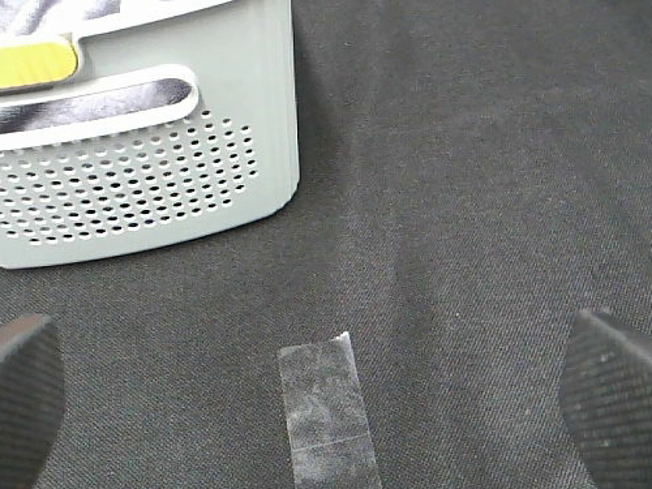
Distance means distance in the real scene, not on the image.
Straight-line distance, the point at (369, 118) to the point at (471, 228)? 13.3 cm
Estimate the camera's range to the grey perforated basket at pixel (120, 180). 38.5 cm
